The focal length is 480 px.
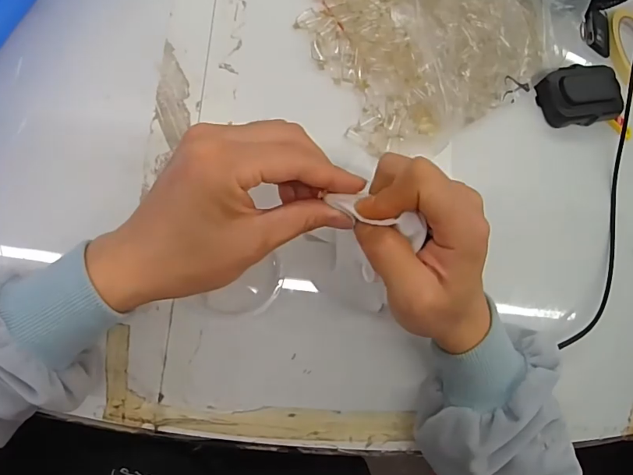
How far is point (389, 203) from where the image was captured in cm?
24.1

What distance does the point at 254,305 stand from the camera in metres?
0.316

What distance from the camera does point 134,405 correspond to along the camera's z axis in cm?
29.4

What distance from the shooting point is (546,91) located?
0.375m

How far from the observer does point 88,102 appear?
11.67 inches

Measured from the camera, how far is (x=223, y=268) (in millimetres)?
233

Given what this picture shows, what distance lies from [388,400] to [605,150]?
31.1cm

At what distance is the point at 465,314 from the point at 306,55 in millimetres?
208

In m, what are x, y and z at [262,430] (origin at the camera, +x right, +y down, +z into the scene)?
(-0.033, 0.135, 0.317)

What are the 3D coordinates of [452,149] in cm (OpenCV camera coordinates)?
(10.8, -6.6, 35.7)

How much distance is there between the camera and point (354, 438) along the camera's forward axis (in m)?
0.334

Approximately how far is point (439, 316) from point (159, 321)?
0.178 metres

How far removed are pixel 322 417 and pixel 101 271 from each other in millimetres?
192

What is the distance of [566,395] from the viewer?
1.211ft

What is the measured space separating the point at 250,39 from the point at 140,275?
0.644 feet

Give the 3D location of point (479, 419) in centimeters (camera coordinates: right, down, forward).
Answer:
(11.4, 11.5, 28.8)

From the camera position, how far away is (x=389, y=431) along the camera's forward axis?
1.119 ft
